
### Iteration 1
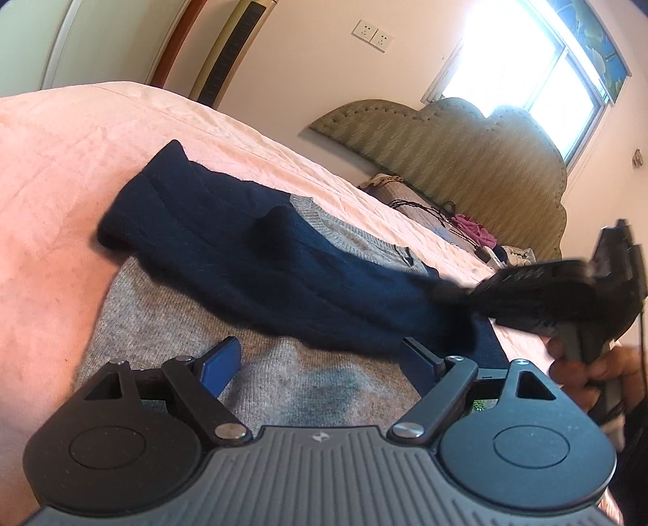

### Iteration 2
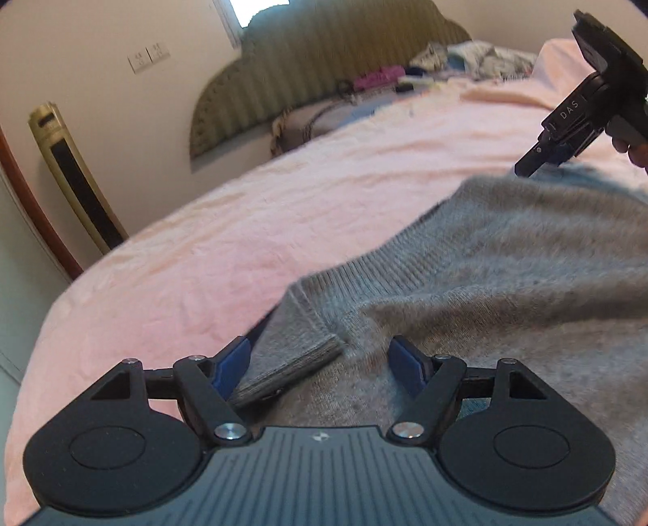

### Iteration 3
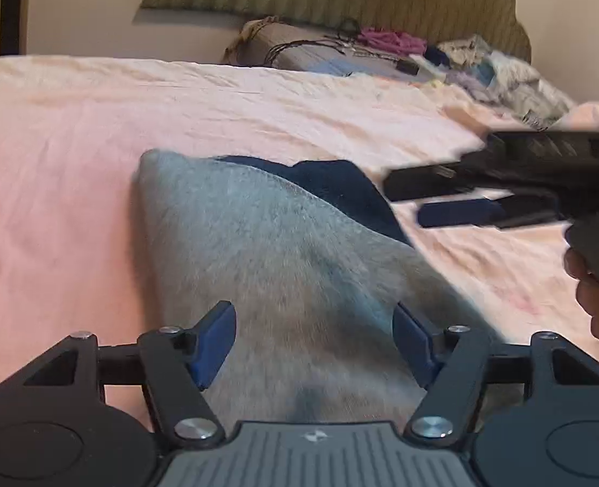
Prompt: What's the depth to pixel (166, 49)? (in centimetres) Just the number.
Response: 127.6

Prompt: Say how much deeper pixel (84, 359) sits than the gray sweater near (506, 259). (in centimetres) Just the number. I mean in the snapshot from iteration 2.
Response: 9.3

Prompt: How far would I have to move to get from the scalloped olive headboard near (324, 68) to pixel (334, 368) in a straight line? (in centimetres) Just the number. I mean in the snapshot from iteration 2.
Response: 147.9

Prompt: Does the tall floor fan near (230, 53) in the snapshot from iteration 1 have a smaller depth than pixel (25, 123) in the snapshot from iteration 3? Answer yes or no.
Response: no

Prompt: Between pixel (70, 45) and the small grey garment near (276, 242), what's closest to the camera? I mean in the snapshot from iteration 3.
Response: small grey garment near (276, 242)

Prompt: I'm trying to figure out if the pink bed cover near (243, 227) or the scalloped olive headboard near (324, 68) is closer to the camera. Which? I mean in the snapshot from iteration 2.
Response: pink bed cover

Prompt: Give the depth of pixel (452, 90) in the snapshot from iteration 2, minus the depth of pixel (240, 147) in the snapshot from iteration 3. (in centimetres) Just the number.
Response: 16.3

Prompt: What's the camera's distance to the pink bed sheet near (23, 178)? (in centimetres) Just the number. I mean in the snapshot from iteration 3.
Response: 29.2

